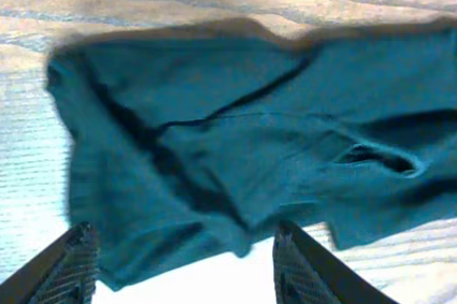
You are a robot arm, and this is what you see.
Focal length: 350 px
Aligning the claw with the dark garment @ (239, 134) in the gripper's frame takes 38mm right and 35mm down.
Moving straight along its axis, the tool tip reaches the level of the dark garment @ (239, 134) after 119mm.
